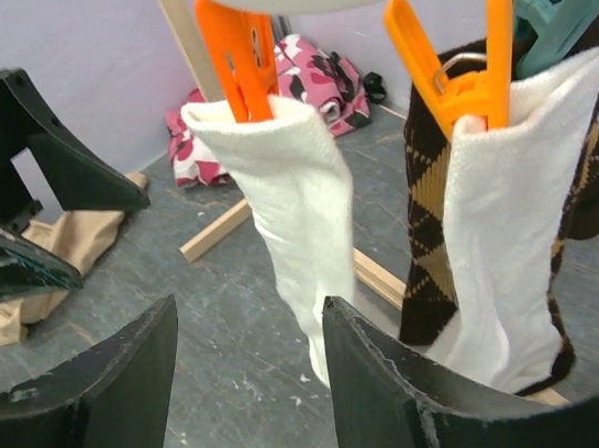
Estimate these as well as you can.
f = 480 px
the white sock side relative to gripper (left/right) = Right.
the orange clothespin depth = 15 centimetres.
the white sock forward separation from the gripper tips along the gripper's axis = 4 centimetres.
